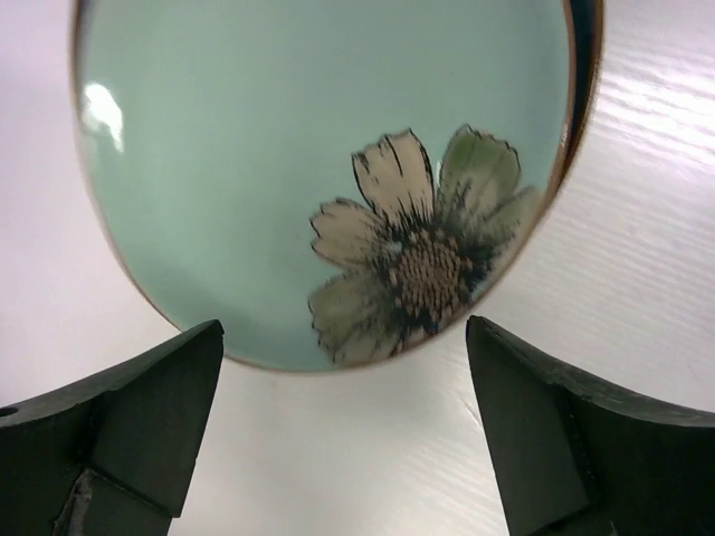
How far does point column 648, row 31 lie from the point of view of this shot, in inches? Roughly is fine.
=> Point column 648, row 31 sits about 6 inches away.
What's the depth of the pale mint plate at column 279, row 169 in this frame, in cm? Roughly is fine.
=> Depth: 19 centimeters.
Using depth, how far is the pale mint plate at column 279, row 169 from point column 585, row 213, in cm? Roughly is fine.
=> My estimate is 12 centimeters.
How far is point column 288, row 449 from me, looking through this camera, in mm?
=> Around 226 millimeters.
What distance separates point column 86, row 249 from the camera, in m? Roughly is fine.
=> It's roughly 0.25 meters from the lens.
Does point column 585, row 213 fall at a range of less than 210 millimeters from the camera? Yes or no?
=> yes
